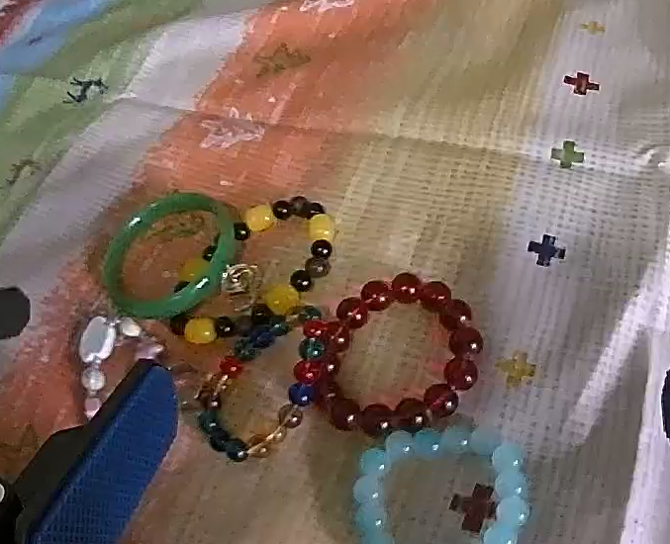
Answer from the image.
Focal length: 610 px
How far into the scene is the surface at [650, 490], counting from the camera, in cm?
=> 19.2 cm
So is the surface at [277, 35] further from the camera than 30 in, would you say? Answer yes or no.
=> no
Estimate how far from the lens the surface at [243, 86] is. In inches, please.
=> 14.7 in
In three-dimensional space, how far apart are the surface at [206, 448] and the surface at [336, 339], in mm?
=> 73 mm
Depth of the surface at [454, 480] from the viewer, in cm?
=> 21.6 cm
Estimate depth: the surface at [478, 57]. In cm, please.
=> 34.0 cm
